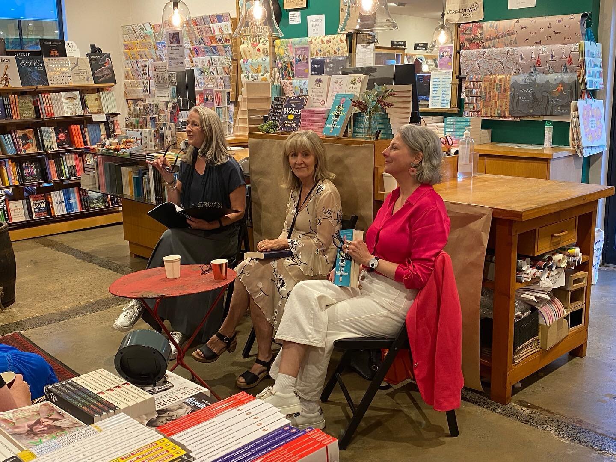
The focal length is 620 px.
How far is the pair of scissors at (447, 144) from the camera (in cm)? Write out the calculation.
Edge pixels: (445, 135), (449, 155)
True span across the line of sight ≈ 12.8 cm
Span in the image = √((449 − 445)² + (155 − 135)²) = 20 px
Depth = focal length × true span / span in the image = 620 × 12.8 / 20 = 396.8 cm
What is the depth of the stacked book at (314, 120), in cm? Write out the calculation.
Edge pixels: (300, 116), (327, 116)
True span across the line of sight ≈ 17.2 cm
Span in the image = 327 − 300 = 27 px
Depth = focal length × true span / span in the image = 620 × 17.2 / 27 = 395.0 cm
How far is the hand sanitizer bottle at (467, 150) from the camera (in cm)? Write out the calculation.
Edge pixels: (467, 127), (465, 178)
True span across the line of sight ≈ 31.6 cm
Span in the image = √((467 − 465)² + (178 − 127)²) = 51 px
Depth = focal length × true span / span in the image = 620 × 31.6 / 51 = 384.2 cm
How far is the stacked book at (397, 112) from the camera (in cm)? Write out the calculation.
Edge pixels: (394, 85), (395, 133)
True span across the line of sight ≈ 28.1 cm
Span in the image = √((395 − 394)² + (133 − 85)²) = 48 px
Depth = focal length × true span / span in the image = 620 × 28.1 / 48 = 363.0 cm
